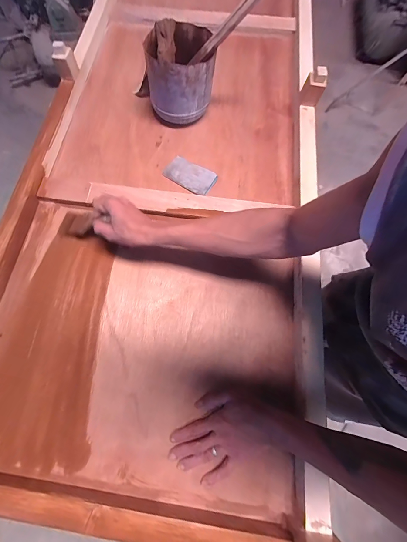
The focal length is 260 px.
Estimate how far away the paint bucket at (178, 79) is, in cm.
59.2
